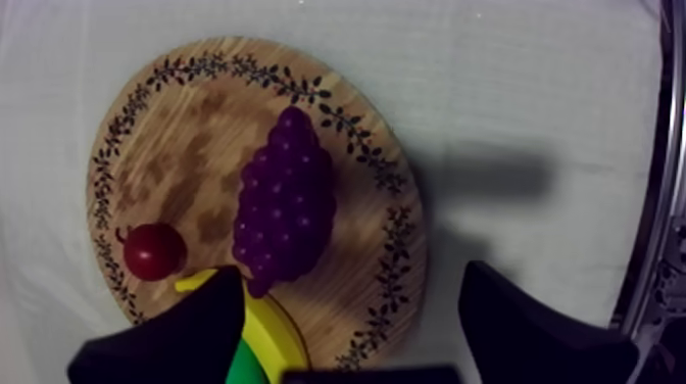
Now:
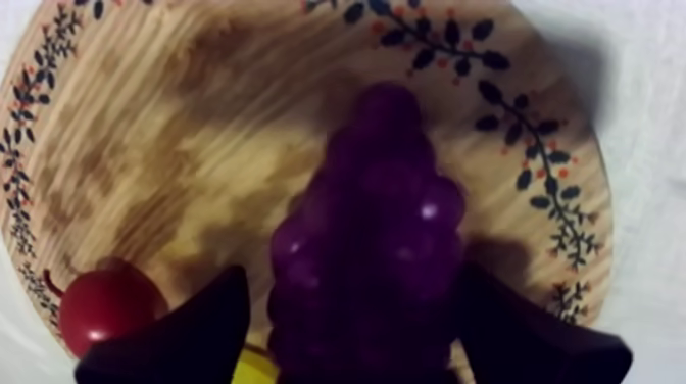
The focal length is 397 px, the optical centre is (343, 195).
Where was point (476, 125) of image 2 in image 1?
[321, 124]
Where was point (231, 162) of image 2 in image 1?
[221, 158]
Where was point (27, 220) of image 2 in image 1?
[107, 204]
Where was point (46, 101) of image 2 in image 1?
[128, 133]
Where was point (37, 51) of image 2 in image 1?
[124, 107]
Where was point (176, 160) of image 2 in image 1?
[195, 160]
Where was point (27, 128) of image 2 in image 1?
[115, 148]
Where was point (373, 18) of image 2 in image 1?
[273, 84]
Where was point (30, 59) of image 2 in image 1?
[120, 111]
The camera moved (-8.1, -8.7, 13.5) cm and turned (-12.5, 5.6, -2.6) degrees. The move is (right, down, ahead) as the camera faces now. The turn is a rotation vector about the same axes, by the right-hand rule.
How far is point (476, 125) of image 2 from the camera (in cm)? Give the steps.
Same point in image 1: (321, 124)
Lens distortion: too large to triangulate
Estimated depth ≈ 12.3 cm
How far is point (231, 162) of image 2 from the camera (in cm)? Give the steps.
Same point in image 1: (221, 158)
Lens distortion: small
Without the rotation = (221, 158) rotated by (12.5, -5.6, 2.6) degrees = (174, 57)
Parallax in y = 57 - 162 = -105 px
Pixels from centre = 57 - 195 = -138 px
Depth = (focal length · move down - pixels from centre · move ahead) / parallax = (397 · (-8.7) - (-138) · 13.5) / (-105) = (-3453.9 - (-1863)) / (-105) = -1590.9 / (-105) = 15.2 cm
